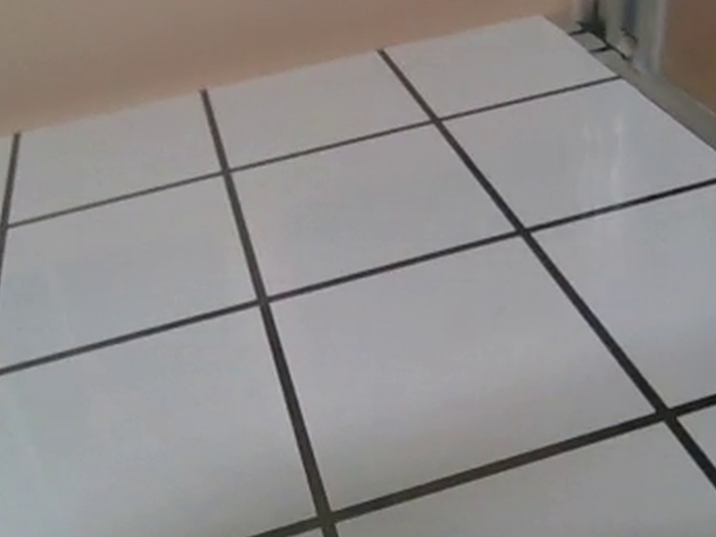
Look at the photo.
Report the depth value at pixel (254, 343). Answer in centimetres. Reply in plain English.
Measured from the camera, pixel (254, 343) is 27.8 centimetres away.
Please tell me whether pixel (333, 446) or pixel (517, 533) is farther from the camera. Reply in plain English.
Of pixel (333, 446) and pixel (517, 533), the camera is farther from pixel (333, 446).
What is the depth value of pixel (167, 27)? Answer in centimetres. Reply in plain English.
In camera coordinates, pixel (167, 27) has a depth of 45.9 centimetres.
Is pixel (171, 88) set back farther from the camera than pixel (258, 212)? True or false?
True
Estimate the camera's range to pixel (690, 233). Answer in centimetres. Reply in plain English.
In camera coordinates, pixel (690, 233) has a depth of 29.5 centimetres.
